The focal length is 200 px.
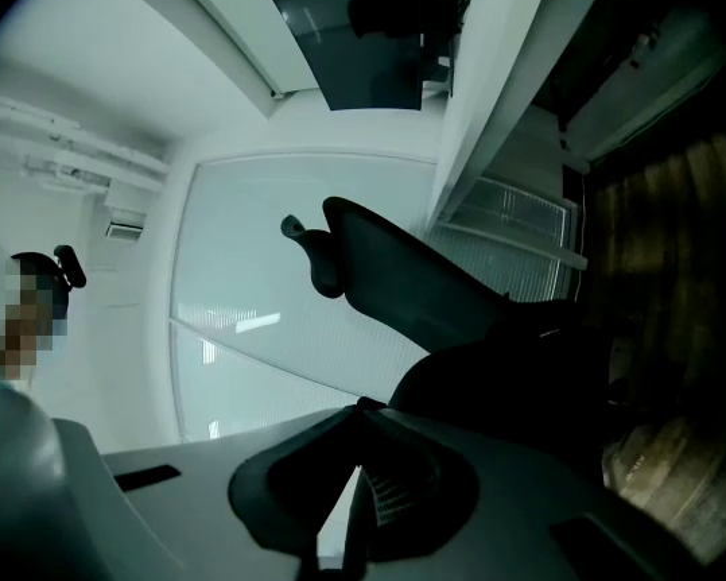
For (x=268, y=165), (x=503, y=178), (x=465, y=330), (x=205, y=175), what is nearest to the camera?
(x=465, y=330)

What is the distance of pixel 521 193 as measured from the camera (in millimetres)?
806

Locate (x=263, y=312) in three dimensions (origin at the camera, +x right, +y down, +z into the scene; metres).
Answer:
(-0.551, 0.115, 1.053)

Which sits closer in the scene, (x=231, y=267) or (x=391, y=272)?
(x=391, y=272)

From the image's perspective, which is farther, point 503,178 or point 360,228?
point 503,178

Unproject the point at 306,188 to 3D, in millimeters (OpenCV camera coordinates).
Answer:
(-296, -546, 1007)

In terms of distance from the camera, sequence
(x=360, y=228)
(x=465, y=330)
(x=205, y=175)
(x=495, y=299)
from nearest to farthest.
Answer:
1. (x=495, y=299)
2. (x=360, y=228)
3. (x=465, y=330)
4. (x=205, y=175)

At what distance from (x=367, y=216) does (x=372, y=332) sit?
26.27 inches

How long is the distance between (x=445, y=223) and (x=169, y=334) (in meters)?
2.032

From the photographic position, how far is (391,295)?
0.588 m

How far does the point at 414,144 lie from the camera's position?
890 mm

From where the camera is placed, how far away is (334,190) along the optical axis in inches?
38.53

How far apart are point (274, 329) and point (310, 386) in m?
0.365

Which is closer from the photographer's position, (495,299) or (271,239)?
(495,299)

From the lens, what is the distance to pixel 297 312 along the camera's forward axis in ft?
3.328

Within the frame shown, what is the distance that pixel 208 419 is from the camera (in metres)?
1.177

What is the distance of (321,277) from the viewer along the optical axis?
0.735m

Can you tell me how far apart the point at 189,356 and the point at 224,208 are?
3.606ft

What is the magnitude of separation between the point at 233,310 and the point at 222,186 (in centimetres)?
82.4

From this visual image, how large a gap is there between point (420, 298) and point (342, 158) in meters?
0.891

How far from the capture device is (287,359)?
1.029 m

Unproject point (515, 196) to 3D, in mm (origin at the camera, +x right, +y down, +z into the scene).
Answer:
(730, -464, 815)

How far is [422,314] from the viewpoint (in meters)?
0.552
